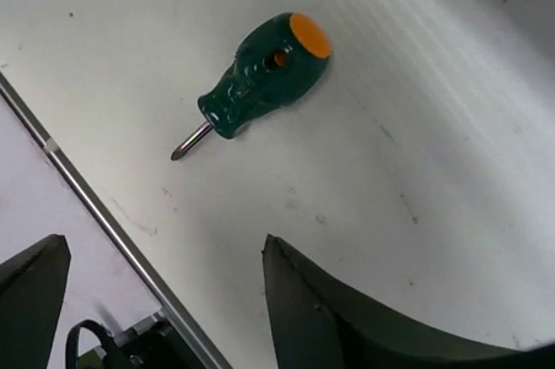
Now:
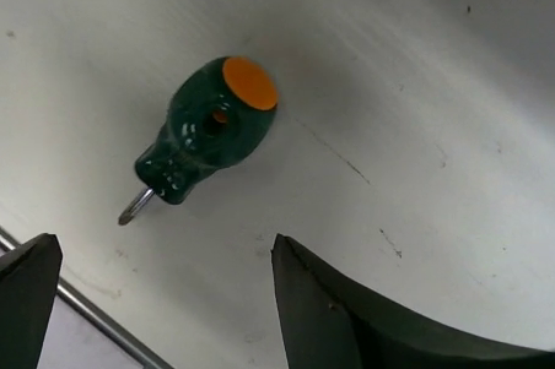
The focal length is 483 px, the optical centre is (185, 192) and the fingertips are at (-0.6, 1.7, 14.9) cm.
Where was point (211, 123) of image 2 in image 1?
[272, 62]
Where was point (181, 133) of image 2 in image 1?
[244, 71]
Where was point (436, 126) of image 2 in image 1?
[463, 102]
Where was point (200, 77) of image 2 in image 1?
[270, 25]
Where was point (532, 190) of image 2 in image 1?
[542, 173]
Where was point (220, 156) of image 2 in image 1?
[274, 94]
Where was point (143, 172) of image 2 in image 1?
[204, 105]
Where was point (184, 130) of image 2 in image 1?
[247, 70]
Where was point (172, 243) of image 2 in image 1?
[214, 185]
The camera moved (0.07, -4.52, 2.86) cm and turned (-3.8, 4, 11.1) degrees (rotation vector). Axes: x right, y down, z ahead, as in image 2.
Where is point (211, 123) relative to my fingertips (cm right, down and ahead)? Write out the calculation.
In image 1: (272, 62)
Lens distortion: small
With the camera's turn undone = (272, 62) rotated by (3.8, -4, -11.1) degrees = (209, 17)
Parallax in y = 17 - 123 = -106 px
Pixels from centre = 17 - 192 = -175 px
Depth = (focal length · move down - pixels from centre · move ahead) / parallax = (483 · (-4.52) - (-175) · 2.86) / (-106) = (-2183.16 - (-500.5)) / (-106) = -1682.66 / (-106) = 15.9 cm
Right of the camera = (x - centre x) · depth / focal length = (211 - 185) · 15.9 / 483 = 0.9 cm
Down from the camera = (y - centre y) · depth / focal length = (123 - 192) · 15.9 / 483 = -2.3 cm
From the fingertips = (right, down, depth) - fingertips = (0.9, -2.3, 15.9) - (-0.6, 1.7, 14.9) = (1.5, -4.0, 1.0) cm
Would the fingertips close on that exact spot? no
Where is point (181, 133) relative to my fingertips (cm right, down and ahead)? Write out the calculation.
In image 1: (244, 71)
Lens distortion: small
With the camera's turn undone = (244, 71) rotated by (3.8, -4, -11.1) degrees = (183, 31)
Parallax in y = 31 - 133 = -102 px
Pixels from centre = 31 - 192 = -161 px
Depth = (focal length · move down - pixels from centre · move ahead) / parallax = (483 · (-4.52) - (-161) · 2.86) / (-102) = (-2183.16 - (-460.46)) / (-102) = -1722.7 / (-102) = 16.9 cm
Right of the camera = (x - centre x) · depth / focal length = (181 - 185) · 16.9 / 483 = -0.1 cm
Down from the camera = (y - centre y) · depth / focal length = (133 - 192) · 16.9 / 483 = -2.1 cm
From the fingertips = (right, down, depth) - fingertips = (-0.1, -2.1, 16.9) - (-0.6, 1.7, 14.9) = (0.5, -3.8, 2.0) cm
Would the fingertips close on that exact spot? no
